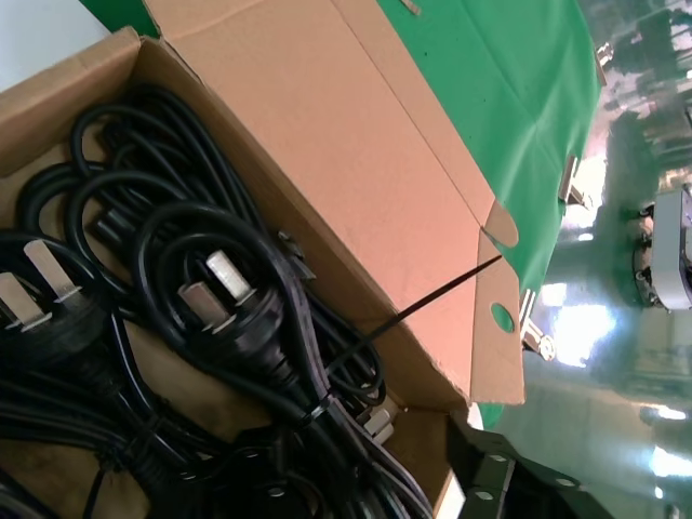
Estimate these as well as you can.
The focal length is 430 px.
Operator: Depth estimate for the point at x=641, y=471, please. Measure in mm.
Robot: That's 2834 mm.
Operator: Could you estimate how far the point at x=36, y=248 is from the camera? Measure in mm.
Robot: Its depth is about 139 mm.
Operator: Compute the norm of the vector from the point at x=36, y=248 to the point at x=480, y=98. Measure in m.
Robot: I get 0.385 m.
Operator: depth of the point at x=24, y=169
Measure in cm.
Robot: Estimated at 16.1 cm.
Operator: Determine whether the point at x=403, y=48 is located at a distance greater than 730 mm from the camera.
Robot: Nope
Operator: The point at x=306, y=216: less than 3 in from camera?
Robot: Nope
